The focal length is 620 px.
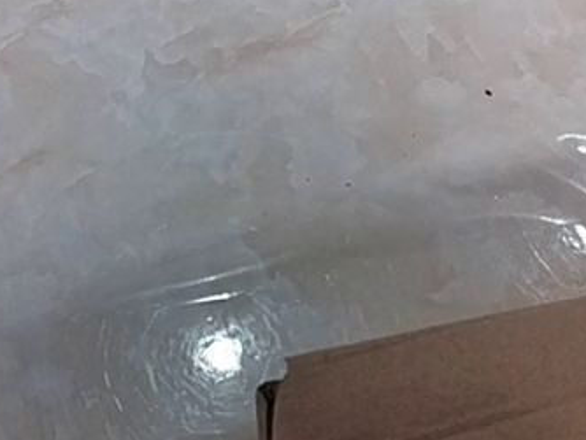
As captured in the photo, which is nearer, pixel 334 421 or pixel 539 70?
pixel 334 421

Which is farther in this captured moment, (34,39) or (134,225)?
(34,39)

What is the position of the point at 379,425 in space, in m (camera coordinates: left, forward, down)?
(-0.014, 0.093, 0.032)

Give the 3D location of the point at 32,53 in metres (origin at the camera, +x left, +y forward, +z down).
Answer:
(0.108, 0.237, -0.071)

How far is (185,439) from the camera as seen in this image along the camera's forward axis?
7.28 inches

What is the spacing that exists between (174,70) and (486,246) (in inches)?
5.19

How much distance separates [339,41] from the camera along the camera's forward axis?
23.3 centimetres

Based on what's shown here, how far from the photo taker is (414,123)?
220 mm

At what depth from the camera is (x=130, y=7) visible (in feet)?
0.80

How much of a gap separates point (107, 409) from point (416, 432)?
0.424 feet

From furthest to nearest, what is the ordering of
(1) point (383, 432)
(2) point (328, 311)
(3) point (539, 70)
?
(3) point (539, 70), (2) point (328, 311), (1) point (383, 432)

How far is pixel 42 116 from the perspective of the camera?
0.742 ft

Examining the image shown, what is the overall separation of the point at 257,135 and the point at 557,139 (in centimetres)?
11.1

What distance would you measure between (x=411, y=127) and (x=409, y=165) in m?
0.02

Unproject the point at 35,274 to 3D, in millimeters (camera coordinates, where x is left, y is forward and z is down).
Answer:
(90, 205, 18)

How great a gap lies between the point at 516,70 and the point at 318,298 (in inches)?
4.68

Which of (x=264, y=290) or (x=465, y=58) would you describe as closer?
(x=264, y=290)

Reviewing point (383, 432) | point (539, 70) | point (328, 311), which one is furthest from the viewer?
point (539, 70)

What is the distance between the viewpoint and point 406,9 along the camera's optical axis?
0.781 feet

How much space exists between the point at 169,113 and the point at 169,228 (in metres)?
0.04

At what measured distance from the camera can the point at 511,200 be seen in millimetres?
209

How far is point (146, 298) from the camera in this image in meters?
0.20

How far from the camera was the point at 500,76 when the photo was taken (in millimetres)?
227
